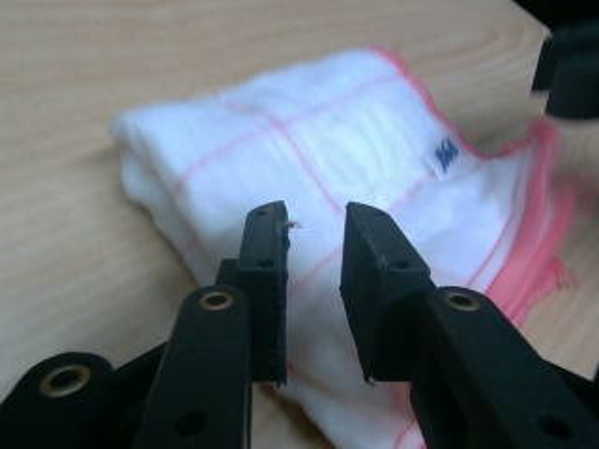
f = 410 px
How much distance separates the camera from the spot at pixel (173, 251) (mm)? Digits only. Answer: 131
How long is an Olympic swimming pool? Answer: An Olympic swimming pool is 50 metres long.
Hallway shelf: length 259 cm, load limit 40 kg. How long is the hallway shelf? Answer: 259 cm
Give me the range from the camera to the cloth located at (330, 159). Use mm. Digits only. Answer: 144
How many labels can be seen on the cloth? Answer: One label can be seen on the cloth.
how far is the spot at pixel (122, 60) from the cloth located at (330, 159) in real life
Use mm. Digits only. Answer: 104
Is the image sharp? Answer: No, the image is rather soft and blurry.
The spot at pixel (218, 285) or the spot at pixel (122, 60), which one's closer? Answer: spot at pixel (218, 285)
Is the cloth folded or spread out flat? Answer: The cloth is folded.
